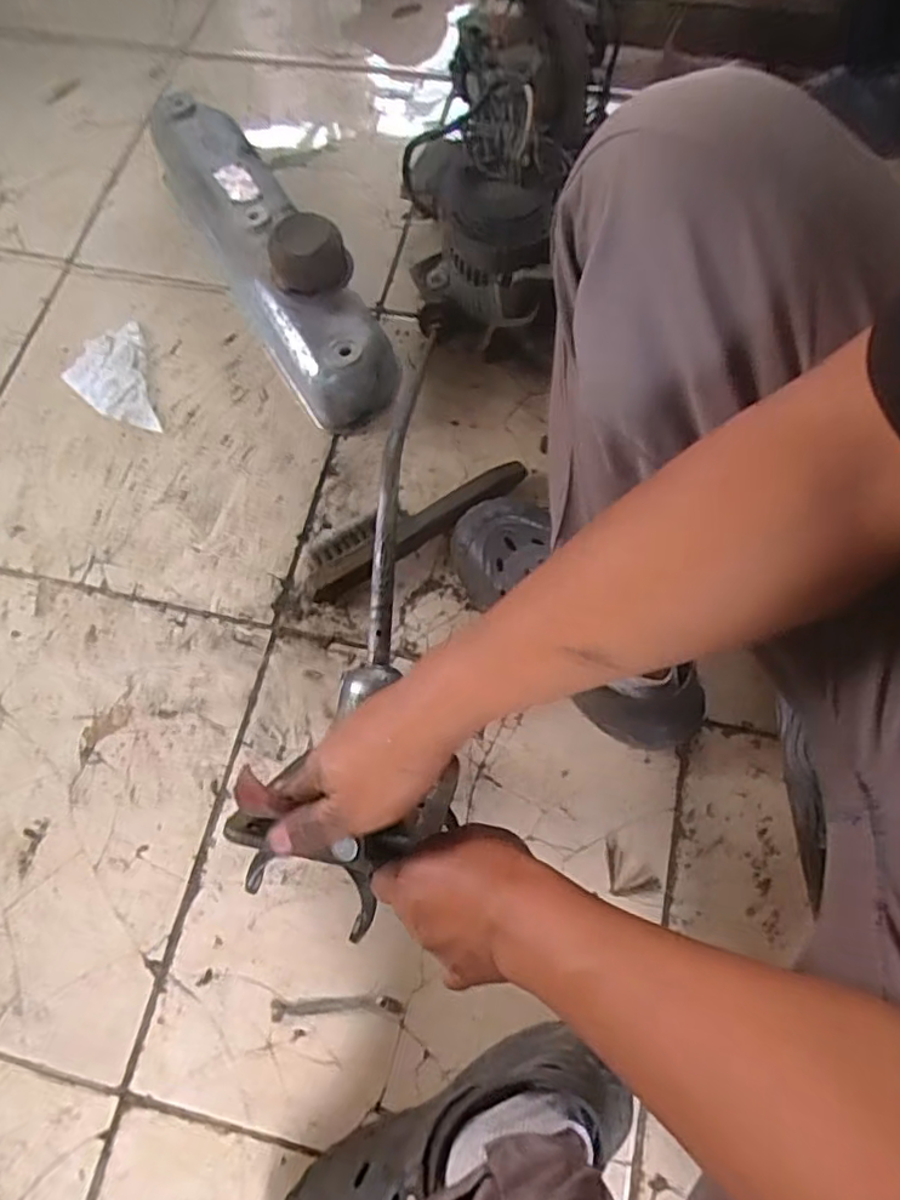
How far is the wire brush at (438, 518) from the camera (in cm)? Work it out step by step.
Edges: (304, 591), (518, 461)
True size across the line of sight ~ 25.2 cm
Apparent size = sqrt((518 - 304)**2 + (591 - 461)**2) = 250 px
Focal length ~ 700 px
Distance = focal length * true size / apparent size = 700 * 25.2 / 250 = 70.6 cm
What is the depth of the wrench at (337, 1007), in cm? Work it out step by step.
Edges: (270, 1011), (403, 1005)
True size across the line of sight ~ 10.9 cm
Apparent size = sqrt((403 - 270)**2 + (1011 - 1005)**2) = 133 px
Distance = focal length * true size / apparent size = 700 * 10.9 / 133 = 57.4 cm
